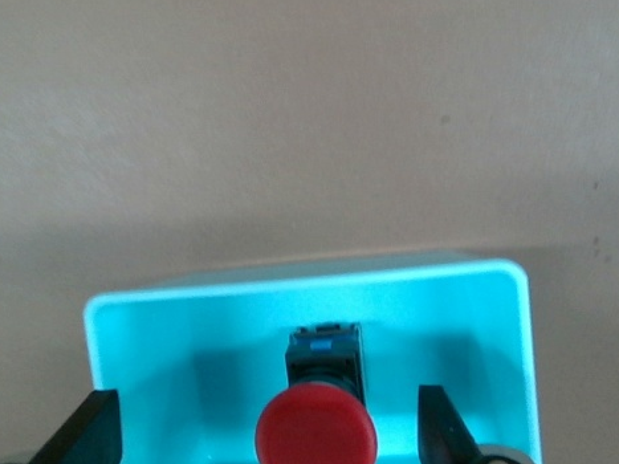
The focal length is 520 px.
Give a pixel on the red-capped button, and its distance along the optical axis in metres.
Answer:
(318, 438), 0.162 metres

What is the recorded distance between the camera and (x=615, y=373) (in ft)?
0.741

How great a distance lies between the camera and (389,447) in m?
0.242

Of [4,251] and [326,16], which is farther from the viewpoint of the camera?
[4,251]

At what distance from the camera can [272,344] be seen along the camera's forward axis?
24.2 cm

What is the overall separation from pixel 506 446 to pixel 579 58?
156 millimetres

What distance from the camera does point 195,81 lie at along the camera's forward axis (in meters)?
0.230

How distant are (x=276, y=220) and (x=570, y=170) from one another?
12.9 cm

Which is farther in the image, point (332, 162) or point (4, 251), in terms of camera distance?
point (4, 251)

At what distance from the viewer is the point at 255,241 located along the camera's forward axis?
0.236m

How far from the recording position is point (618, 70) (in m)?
0.211

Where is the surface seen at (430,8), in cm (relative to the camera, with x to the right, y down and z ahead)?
(5.2, -9.6, 21.5)

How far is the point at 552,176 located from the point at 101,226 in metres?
0.205

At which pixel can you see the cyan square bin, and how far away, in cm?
[512, 320], 16.7 cm

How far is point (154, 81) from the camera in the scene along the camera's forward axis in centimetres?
23.2

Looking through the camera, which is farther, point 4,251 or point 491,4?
point 4,251

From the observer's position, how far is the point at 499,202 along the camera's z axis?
22.2 centimetres

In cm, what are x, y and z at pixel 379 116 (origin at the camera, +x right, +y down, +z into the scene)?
(3.1, -5.1, 22.3)

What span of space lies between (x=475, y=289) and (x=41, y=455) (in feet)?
0.526
